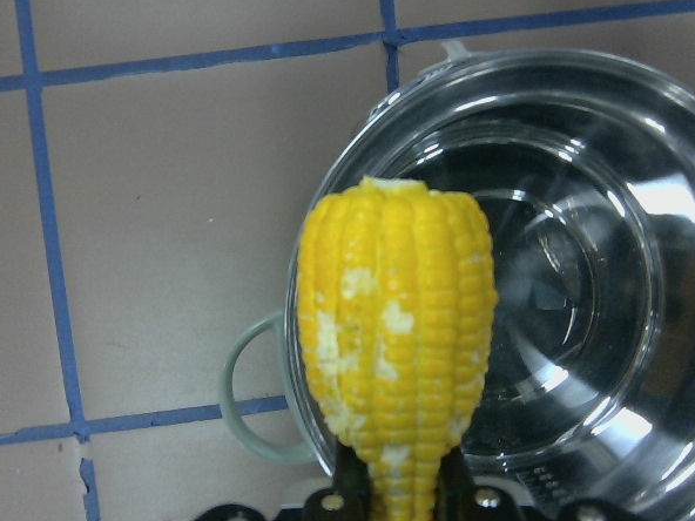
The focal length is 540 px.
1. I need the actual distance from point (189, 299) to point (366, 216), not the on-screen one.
28.6 cm or so.
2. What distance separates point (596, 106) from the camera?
25.2 cm.
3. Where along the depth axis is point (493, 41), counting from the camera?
About 37.3 cm from the camera.
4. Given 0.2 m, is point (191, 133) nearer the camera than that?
No
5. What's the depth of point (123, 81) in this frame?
About 37.2 cm from the camera.
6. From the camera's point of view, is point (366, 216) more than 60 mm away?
Yes
